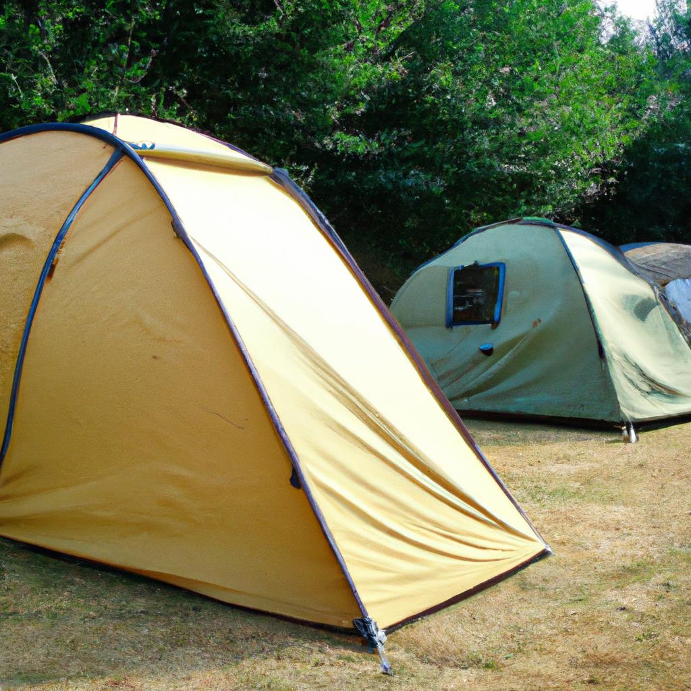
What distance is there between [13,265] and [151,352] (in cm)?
93

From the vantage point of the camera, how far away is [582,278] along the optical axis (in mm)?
7062

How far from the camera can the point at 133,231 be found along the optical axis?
3467mm

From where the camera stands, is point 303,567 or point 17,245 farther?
point 17,245

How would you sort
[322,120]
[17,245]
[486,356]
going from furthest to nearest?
1. [322,120]
2. [486,356]
3. [17,245]

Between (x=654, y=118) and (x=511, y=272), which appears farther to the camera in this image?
(x=654, y=118)

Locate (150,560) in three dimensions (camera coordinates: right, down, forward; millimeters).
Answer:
(-788, 870, 3178)

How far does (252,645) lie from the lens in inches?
110

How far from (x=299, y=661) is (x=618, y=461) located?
145 inches

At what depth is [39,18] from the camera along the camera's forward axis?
9.54 meters

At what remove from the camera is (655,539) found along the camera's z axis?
4133 millimetres

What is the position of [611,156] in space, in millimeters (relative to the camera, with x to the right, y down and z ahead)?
(4634, -3295, 13672)

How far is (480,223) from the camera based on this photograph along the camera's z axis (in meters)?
13.6

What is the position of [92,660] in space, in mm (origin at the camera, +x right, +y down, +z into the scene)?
(-842, 1046, 2609)

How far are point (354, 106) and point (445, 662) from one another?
1052 centimetres

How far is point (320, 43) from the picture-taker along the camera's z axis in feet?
36.4

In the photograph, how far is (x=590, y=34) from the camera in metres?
14.2

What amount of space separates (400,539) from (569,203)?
11.7 metres

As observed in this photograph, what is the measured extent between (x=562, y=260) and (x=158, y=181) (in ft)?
15.5

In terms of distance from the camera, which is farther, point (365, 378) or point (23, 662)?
point (365, 378)

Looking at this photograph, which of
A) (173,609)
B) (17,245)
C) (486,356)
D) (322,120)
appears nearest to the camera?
(173,609)

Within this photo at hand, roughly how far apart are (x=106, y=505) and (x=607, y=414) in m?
4.68

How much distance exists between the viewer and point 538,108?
12.7 metres
